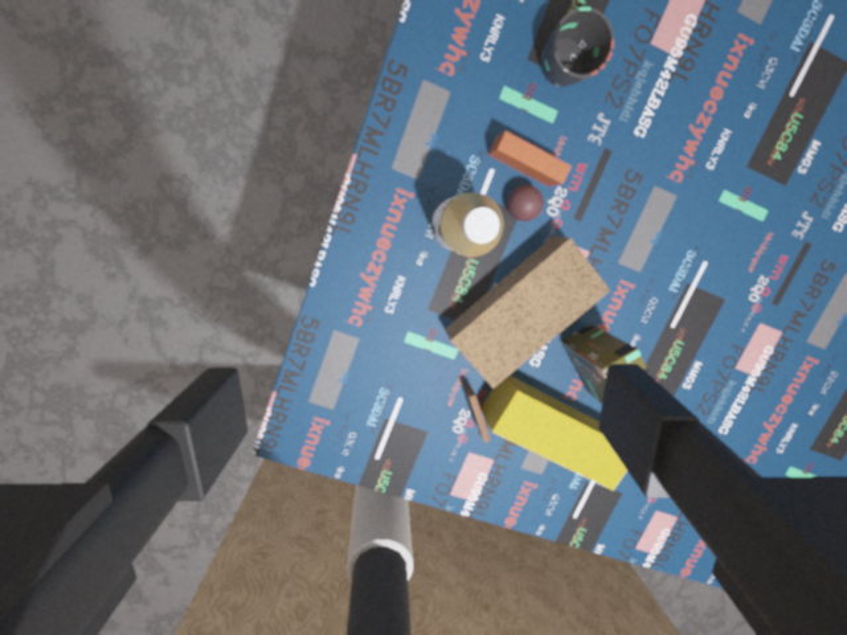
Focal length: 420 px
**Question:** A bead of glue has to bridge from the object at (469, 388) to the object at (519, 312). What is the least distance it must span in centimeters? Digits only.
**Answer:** 2.1

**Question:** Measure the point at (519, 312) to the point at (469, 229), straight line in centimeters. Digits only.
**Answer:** 14.7

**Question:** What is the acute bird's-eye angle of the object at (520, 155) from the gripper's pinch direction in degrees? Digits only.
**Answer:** 25

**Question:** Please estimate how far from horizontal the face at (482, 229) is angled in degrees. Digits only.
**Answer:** 0

